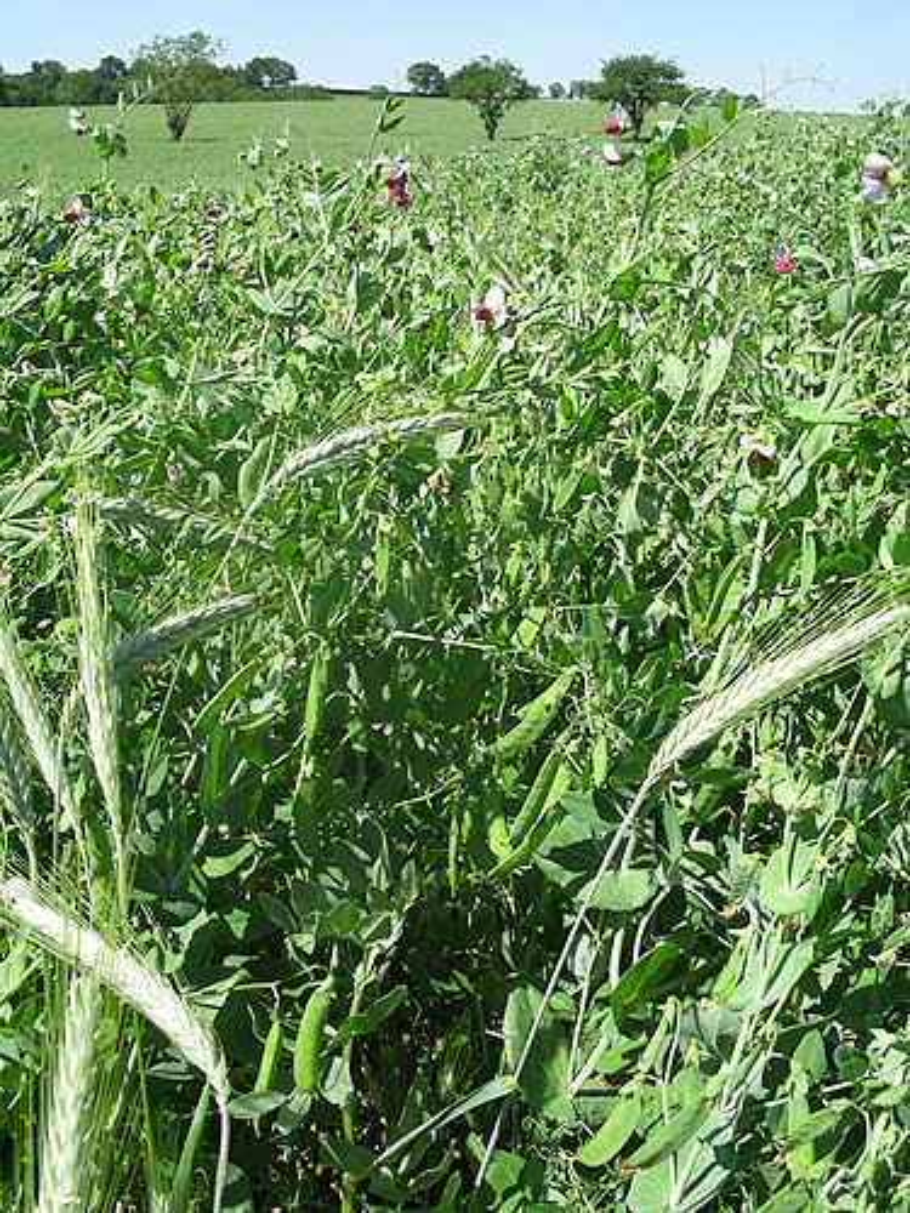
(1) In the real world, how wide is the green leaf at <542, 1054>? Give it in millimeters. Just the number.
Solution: 26
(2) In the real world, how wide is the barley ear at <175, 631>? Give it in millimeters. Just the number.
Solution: 12
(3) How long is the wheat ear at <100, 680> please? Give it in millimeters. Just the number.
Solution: 148
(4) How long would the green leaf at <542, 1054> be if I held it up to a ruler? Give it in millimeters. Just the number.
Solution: 56
